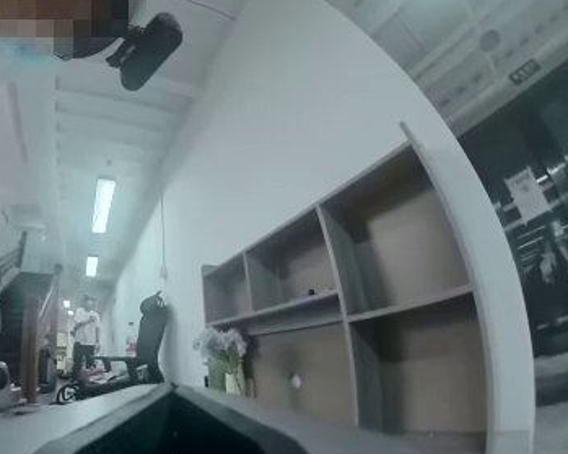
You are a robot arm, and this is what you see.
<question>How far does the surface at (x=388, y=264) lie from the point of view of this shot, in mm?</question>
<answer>It's 602 mm away.</answer>
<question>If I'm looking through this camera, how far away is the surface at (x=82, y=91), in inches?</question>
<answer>The depth is 57.1 in.</answer>
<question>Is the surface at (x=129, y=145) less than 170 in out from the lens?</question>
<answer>Yes.</answer>
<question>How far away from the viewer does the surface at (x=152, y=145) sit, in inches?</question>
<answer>The surface at (x=152, y=145) sits about 85.8 in away.</answer>
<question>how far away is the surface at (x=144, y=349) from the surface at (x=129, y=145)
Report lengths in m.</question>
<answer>Around 1.927 m, point to point.</answer>
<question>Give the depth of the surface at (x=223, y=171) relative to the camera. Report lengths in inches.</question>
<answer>Approximately 52.6 in.</answer>
